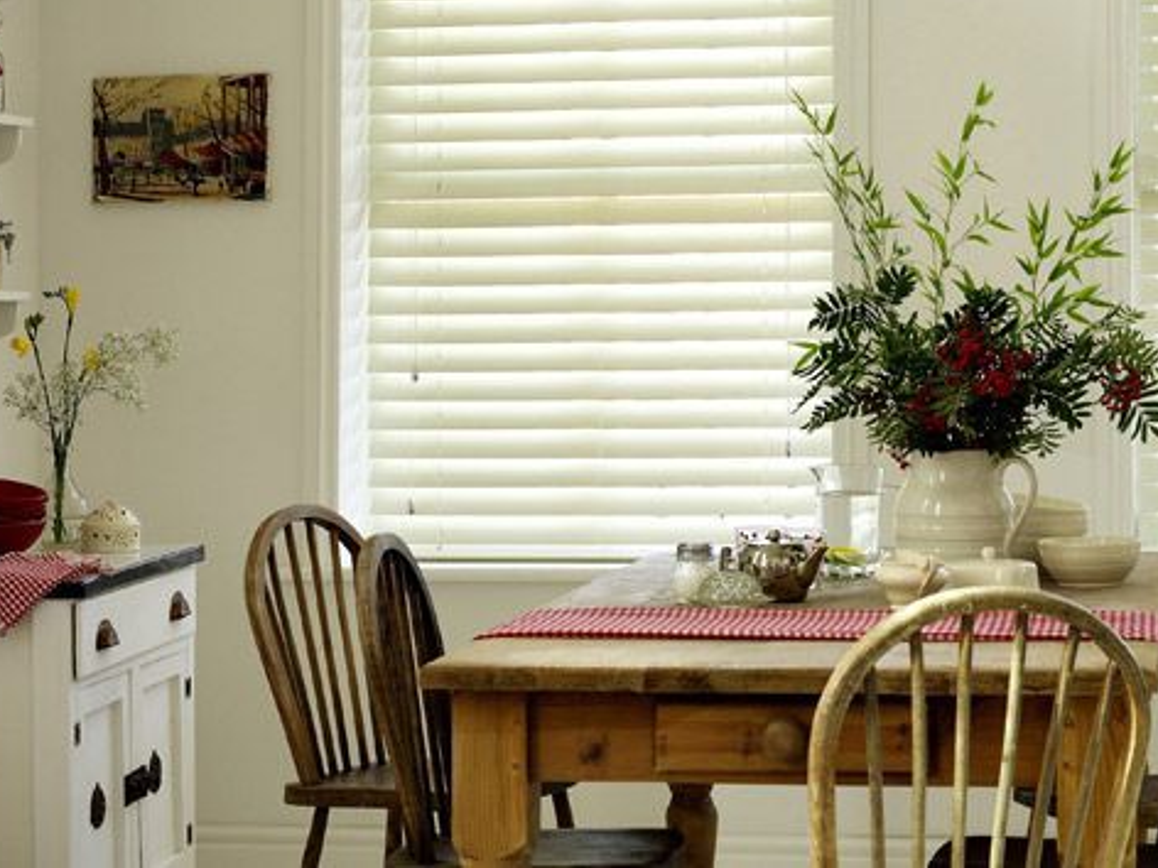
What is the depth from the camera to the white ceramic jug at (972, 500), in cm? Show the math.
Edge pixels: (894, 501), (1035, 501)
Physical size across the view ≈ 20.7 cm
Size in pixels = 1035 − 894 = 141 px
Focal length ≈ 2390 px
Distance = focal length × physical size ÷ size in pixels = 2390 × 20.7 ÷ 141 = 350.9 cm
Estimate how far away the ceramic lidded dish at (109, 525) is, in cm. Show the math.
Edge pixels: (78, 529), (141, 529)
Physical size across the view ≈ 10.9 cm
Size in pixels = 141 − 78 = 63 px
Distance = focal length × physical size ÷ size in pixels = 2390 × 10.9 ÷ 63 = 413.5 cm
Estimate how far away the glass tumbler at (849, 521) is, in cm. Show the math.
Edge pixels: (845, 464), (845, 569)
Physical size across the view ≈ 16.6 cm
Size in pixels = 569 − 464 = 105 px
Distance = focal length × physical size ÷ size in pixels = 2390 × 16.6 ÷ 105 = 377.8 cm
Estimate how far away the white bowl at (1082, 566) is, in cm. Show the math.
Edge pixels: (1036, 561), (1138, 561)
Physical size across the view ≈ 15.1 cm
Size in pixels = 1138 − 1036 = 102 px
Distance = focal length × physical size ÷ size in pixels = 2390 × 15.1 ÷ 102 = 353.8 cm
